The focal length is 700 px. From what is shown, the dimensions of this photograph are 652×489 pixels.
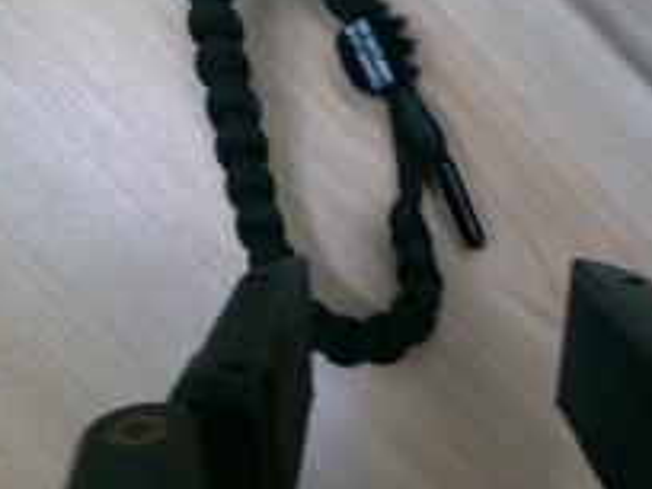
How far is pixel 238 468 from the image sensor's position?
0.073 meters

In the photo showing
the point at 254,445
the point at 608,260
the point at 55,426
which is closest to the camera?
the point at 254,445

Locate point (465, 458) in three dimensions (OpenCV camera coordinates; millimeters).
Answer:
(28, 44, 137)

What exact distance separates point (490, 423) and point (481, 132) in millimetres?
57

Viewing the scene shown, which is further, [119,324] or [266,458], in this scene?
[119,324]

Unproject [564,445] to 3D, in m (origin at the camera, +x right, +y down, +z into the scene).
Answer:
(0.048, 0.040, 0.133)

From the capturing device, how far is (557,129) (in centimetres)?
12.9

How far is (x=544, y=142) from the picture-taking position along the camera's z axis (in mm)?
130

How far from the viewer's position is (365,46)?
0.125 m

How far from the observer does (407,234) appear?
12.5cm

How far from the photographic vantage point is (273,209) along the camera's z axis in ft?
0.425

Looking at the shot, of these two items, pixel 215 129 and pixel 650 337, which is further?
pixel 215 129

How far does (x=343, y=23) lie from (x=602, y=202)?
5.8cm

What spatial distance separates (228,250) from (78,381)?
0.044 metres

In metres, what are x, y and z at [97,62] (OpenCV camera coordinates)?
(-0.044, -0.035, 0.143)

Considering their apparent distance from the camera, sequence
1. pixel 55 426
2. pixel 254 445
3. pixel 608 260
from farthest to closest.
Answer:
1. pixel 55 426
2. pixel 608 260
3. pixel 254 445

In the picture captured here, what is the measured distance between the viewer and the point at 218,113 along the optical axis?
0.129 metres

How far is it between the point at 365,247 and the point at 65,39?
0.072 m

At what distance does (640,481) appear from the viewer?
73mm

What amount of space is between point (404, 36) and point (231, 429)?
8.5 cm

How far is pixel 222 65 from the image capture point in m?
0.124

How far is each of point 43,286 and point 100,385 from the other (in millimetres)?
24

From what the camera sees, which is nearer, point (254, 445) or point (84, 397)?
point (254, 445)
